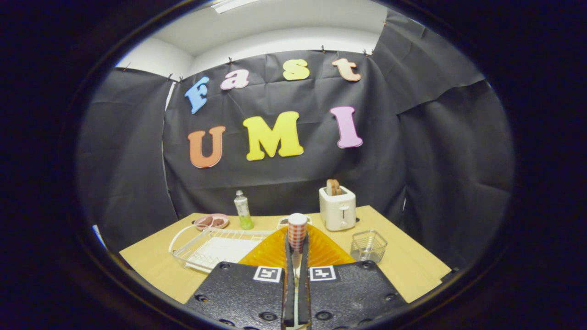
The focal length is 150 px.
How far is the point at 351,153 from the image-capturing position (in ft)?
2.894

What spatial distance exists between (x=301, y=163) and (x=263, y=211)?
41.3 centimetres

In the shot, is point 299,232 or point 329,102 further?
point 329,102

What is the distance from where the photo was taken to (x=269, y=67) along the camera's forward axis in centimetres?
83.4

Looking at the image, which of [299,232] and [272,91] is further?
[272,91]

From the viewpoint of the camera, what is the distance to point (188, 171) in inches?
32.48

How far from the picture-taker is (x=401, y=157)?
2.755 feet

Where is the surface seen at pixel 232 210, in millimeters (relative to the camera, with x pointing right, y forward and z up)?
(-425, 855, -314)

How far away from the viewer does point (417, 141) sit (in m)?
0.673

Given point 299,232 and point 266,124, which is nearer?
point 299,232

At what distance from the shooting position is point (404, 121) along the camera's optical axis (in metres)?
0.761

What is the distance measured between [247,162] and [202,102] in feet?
2.152

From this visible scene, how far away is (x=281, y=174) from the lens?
0.866 meters

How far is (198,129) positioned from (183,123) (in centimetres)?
19.2

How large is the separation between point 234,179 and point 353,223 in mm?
722

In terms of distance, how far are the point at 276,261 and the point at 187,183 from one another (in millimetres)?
1076

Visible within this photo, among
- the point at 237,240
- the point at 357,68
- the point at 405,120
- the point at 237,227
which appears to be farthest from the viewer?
the point at 357,68

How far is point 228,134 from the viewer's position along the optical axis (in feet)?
2.762

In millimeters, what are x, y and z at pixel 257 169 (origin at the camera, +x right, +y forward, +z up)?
(-240, 859, -7)

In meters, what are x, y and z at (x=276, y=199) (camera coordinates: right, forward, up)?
(-0.130, 0.867, -0.212)

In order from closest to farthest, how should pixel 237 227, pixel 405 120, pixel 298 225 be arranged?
1. pixel 298 225
2. pixel 237 227
3. pixel 405 120

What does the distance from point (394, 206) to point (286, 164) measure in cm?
85.5

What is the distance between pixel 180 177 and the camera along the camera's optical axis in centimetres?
81.9
